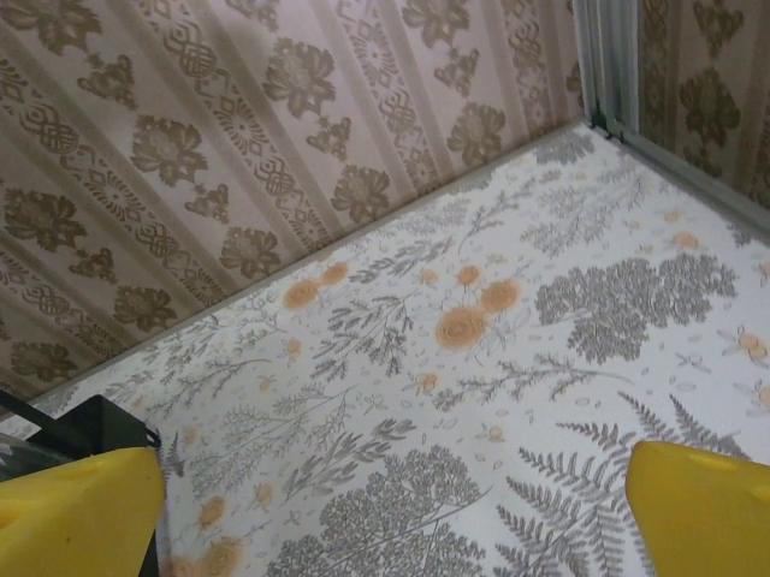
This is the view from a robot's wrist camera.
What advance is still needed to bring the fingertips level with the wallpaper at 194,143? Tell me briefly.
Roughly 38.9 cm.
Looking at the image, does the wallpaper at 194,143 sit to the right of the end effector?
No.
